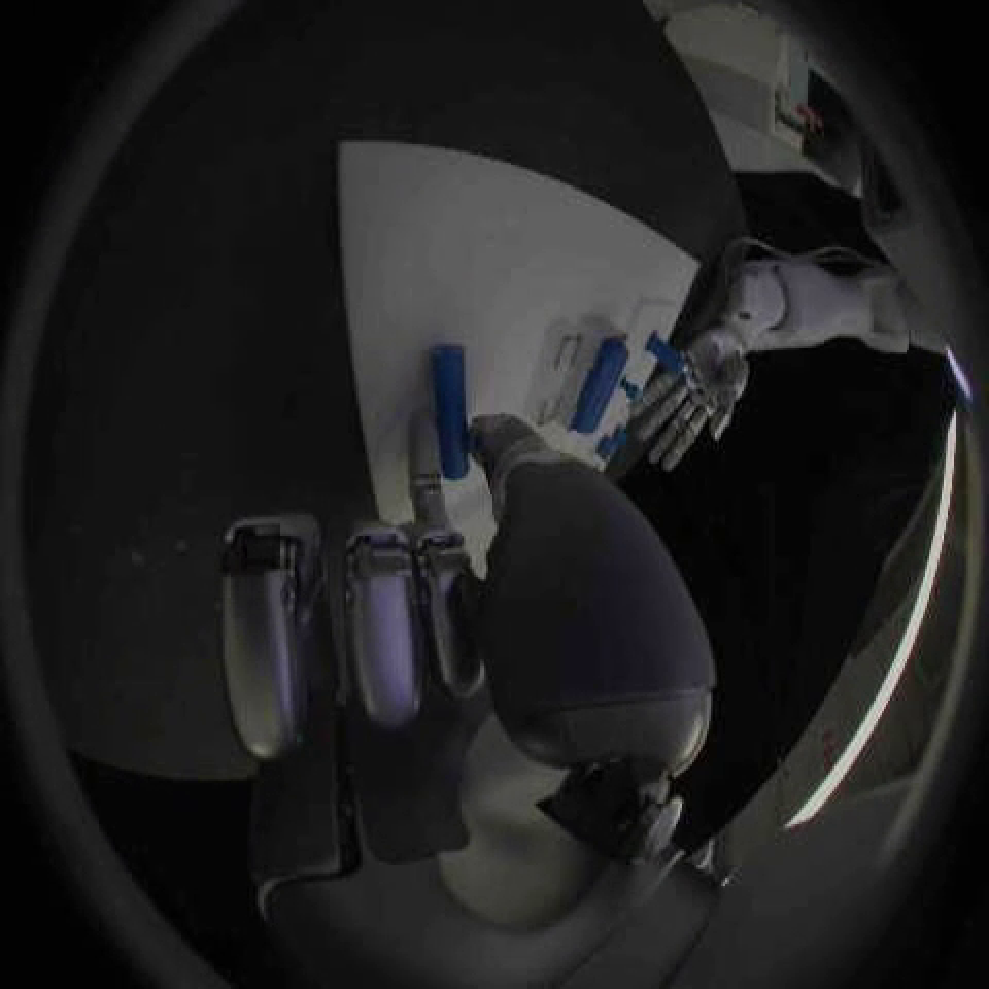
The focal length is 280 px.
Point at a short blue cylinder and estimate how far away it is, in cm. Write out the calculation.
Position in the image: (446, 384)
Endpoints: (446, 344), (453, 478)
Size in pixels = √((453 - 446)² + (478 - 344)²) = 134 px
Physical size ≈ 6.0 cm
Depth = focal length × physical size / size in pixels = 280 × 6.0 / 134 = 12.5 cm
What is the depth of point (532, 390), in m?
0.18
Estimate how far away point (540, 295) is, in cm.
14.0
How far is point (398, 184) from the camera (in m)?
0.07
